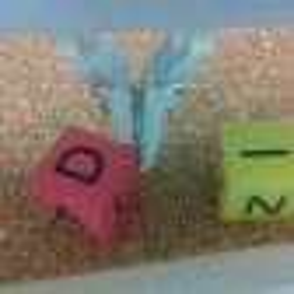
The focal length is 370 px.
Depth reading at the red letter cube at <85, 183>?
14.6 centimetres
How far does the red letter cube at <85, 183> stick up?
4.3 centimetres
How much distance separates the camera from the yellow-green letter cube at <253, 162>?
15.5 centimetres
